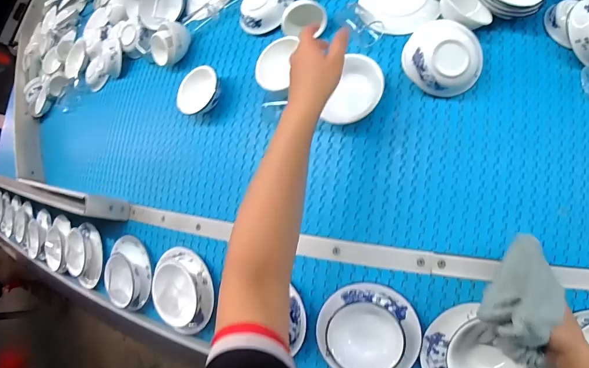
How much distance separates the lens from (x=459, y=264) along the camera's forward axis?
0.455m

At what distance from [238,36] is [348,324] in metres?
0.579

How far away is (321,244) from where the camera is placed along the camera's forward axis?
0.544 metres

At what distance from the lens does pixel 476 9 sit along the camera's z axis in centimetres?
48.4

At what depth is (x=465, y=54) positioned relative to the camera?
17.18 inches

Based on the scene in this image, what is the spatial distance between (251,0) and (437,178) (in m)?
0.477

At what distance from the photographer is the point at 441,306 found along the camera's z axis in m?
0.456

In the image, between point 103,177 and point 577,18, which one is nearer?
point 577,18

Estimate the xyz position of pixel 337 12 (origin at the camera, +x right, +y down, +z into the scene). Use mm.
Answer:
(64, -315, 608)

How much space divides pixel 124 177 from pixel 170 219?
0.209 metres

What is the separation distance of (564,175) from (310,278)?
41.4 centimetres

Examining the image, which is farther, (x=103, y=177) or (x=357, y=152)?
(x=103, y=177)

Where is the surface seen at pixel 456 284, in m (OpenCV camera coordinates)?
(0.221, 0.141, 0.452)

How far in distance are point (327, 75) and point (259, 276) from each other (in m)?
0.232

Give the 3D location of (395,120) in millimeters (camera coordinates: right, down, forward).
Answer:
(150, -98, 526)

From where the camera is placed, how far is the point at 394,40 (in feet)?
1.811

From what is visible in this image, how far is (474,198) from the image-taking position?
1.509 feet

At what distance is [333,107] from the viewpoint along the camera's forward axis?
553 millimetres

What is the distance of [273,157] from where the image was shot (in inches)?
15.29

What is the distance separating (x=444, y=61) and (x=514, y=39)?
0.519 feet
